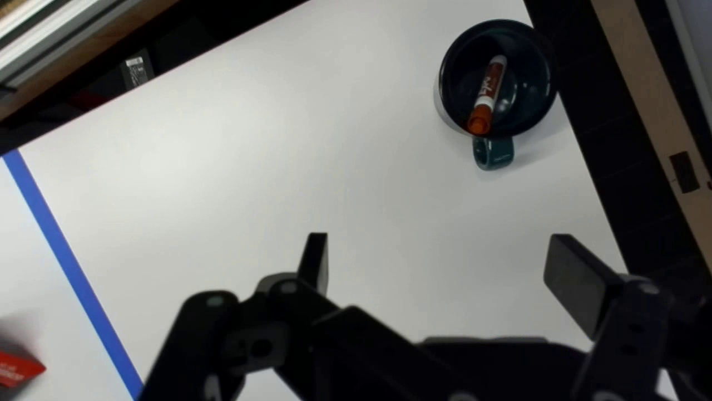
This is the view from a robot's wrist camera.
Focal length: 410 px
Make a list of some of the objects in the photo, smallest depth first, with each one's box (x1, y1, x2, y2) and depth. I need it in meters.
- orange marker: [467, 55, 507, 135], 0.350 m
- dark green mug: [436, 19, 557, 170], 0.404 m
- red package: [0, 351, 46, 388], 0.522 m

